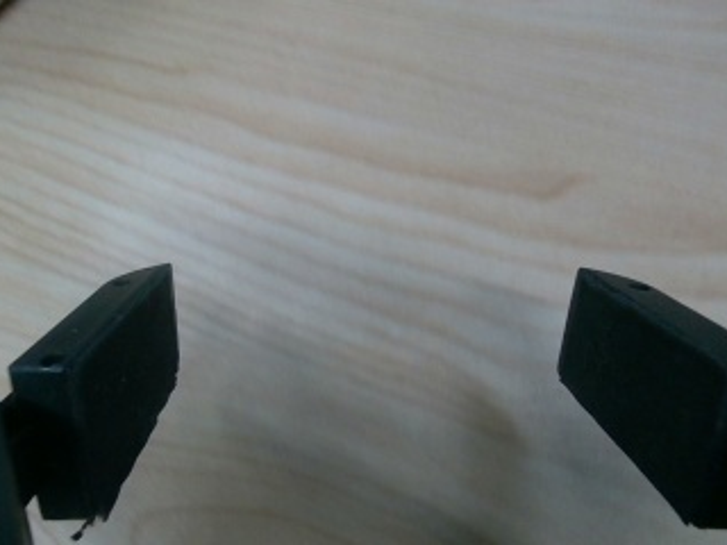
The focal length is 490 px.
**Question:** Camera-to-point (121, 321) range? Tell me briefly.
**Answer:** 7.2 centimeters from the camera.

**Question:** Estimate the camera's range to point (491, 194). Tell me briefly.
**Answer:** About 14.8 centimeters.

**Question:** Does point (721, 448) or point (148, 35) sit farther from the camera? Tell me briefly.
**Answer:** It's point (148, 35).

